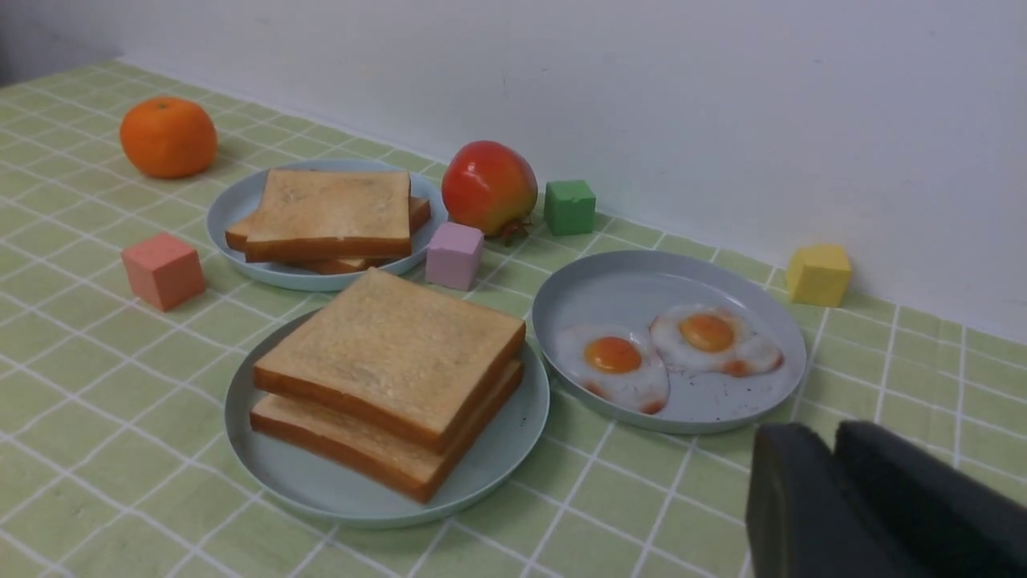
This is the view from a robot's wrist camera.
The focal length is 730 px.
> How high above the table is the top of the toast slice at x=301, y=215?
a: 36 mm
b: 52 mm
a
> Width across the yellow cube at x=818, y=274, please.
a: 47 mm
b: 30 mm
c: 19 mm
a
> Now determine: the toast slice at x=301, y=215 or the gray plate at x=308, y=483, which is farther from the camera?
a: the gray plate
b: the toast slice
b
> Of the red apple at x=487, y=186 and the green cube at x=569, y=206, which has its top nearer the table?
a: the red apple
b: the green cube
b
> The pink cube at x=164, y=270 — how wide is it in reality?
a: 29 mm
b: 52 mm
b
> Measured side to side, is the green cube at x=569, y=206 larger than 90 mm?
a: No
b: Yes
a
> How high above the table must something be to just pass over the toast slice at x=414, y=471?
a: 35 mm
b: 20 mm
b
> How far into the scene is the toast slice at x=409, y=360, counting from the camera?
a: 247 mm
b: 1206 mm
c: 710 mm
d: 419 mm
d
